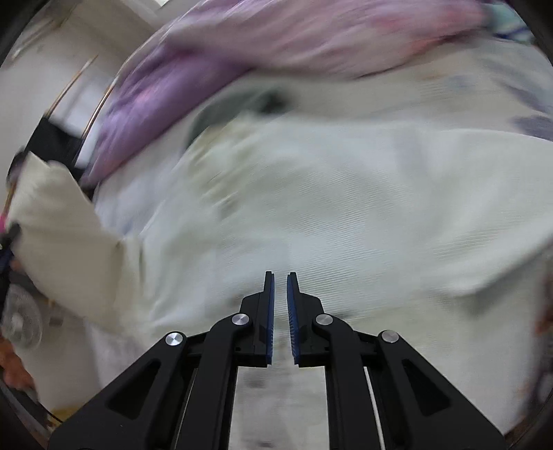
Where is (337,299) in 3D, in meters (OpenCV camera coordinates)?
(0.080, 0.095, 0.256)

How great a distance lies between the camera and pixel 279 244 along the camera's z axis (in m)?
0.307

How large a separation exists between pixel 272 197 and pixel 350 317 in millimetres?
207

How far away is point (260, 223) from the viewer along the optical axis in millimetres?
327

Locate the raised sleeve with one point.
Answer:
(62, 242)

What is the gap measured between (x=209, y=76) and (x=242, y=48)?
0.120m

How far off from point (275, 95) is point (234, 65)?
16.9cm

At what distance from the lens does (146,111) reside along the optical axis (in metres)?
0.524

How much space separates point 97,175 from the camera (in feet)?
2.181

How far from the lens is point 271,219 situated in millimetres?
321

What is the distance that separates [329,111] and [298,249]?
249 millimetres

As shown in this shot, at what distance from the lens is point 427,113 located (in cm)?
25.7

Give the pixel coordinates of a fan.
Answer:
(21, 322)

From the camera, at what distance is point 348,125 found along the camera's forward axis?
31.4cm

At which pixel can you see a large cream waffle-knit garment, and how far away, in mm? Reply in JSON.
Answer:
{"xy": [346, 194], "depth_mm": 282}

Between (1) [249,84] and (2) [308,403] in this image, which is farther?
(1) [249,84]

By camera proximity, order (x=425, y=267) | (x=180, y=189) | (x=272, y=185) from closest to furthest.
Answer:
(x=425, y=267) < (x=272, y=185) < (x=180, y=189)

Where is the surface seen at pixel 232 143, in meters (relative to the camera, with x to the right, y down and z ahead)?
(-0.080, -0.151, 0.365)

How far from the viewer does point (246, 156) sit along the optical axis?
0.366 m

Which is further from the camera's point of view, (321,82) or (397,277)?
(321,82)
